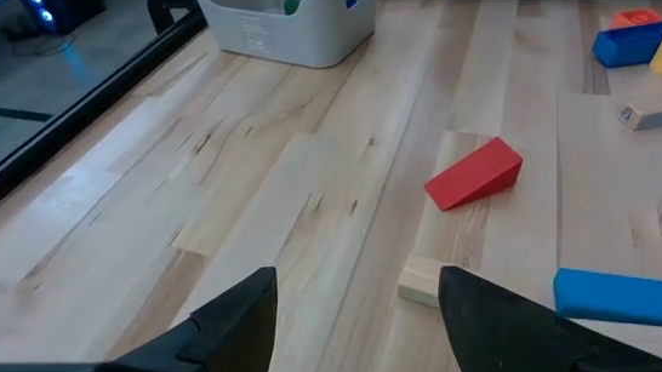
- which way vertically in the image should the gripper go to back away from the blue bar seen at (626,298), down or up?
(A) up
(B) down
- A
- The red wedge doesn't move. Which way, right or left, does the blue bar seen at (626,298) need to travel in the image to reach it?
(A) left
(B) right
- A
- To get the red wedge onto the blue bar seen at (626,298), is the required image direction down or up?
(A) down
(B) up
- A
